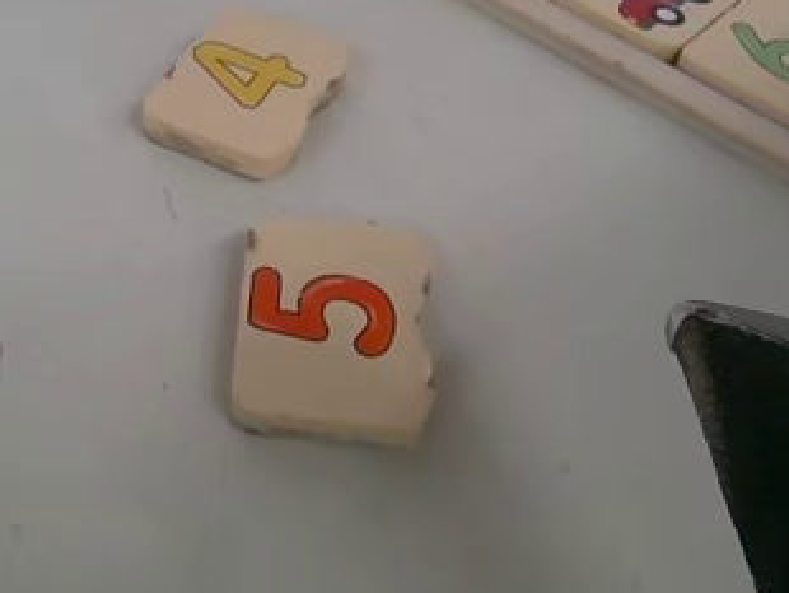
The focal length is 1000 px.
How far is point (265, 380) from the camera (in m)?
0.134
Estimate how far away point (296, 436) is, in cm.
13.4
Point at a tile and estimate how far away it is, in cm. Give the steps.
Position in the image: (332, 360)
Edges: (239, 320), (424, 338)
Size in the image = √((424 − 239)² + (338 − 320)²) = 186 px
True size ≈ 2.6 cm
Distance = focal length × true size / size in the image = 1000 × 2.6 / 186 = 14.0 cm
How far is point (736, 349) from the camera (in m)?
0.090
